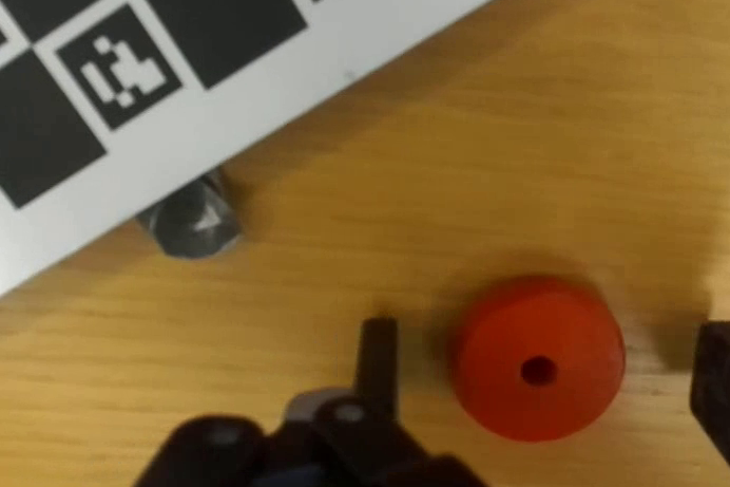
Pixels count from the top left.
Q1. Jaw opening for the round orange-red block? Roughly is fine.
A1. The round orange-red block has a width of 36 mm.

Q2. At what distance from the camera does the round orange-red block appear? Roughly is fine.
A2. Seen from the camera, the round orange-red block lies at a depth of 157 mm.

